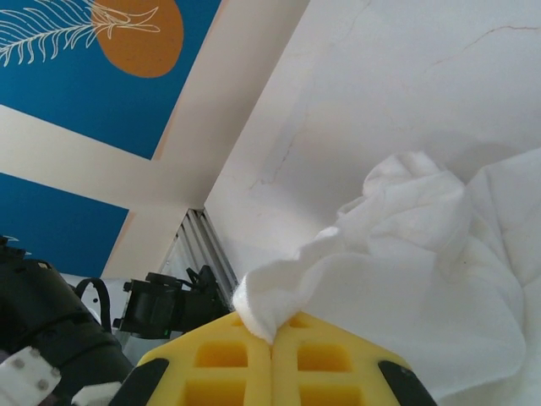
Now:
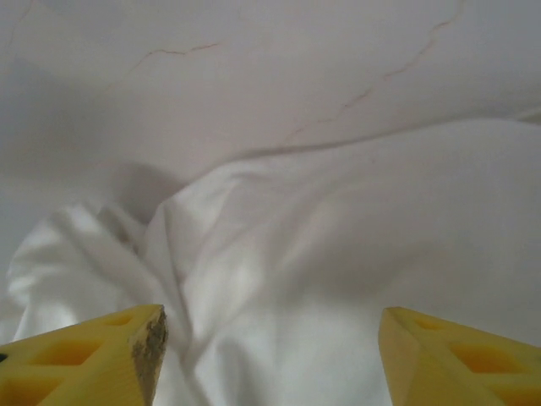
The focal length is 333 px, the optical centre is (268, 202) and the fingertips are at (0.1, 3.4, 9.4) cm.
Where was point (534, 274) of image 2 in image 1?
out of view
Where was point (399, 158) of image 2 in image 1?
out of view
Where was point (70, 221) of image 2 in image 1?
[414, 161]
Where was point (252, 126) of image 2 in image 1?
out of view
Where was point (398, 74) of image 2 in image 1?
out of view
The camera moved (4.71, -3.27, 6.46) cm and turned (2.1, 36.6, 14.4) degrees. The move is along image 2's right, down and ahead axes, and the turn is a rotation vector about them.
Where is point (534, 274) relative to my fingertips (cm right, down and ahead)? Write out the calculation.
Match in image 1: out of view, so can't triangulate
Depth: about 14.3 cm
Right of the camera: about 11.6 cm
Down from the camera: about 3.1 cm
From the fingertips = (right, down, depth) - fingertips = (11.6, 3.1, 14.3) - (0.1, 3.4, 9.4) = (11.5, -0.3, 4.9) cm
Between the fingers? no
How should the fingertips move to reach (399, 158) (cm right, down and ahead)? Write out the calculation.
Match in image 1: out of view, so can't triangulate
Depth: about 17.2 cm
Right of the camera = (x - centre x) * depth / focal length = (399 - 268) * 17.2 / 333 = 6.8 cm
Down from the camera = (y - centre y) * depth / focal length = (158 - 202) * 17.2 / 333 = -2.3 cm
From the fingertips = (right, down, depth) - fingertips = (6.8, -2.3, 17.2) - (0.1, 3.4, 9.4) = (6.7, -5.7, 7.8) cm
Between the fingers? no
